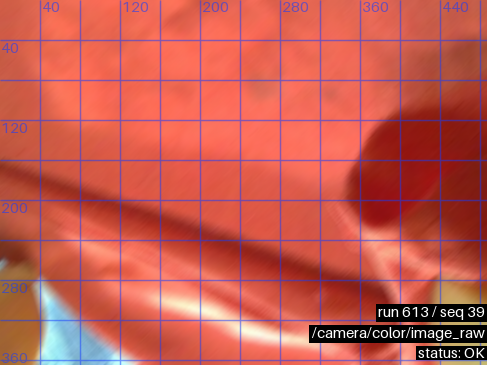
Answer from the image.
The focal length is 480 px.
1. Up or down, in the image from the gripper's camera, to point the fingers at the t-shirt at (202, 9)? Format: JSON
{"estimate": "up"}
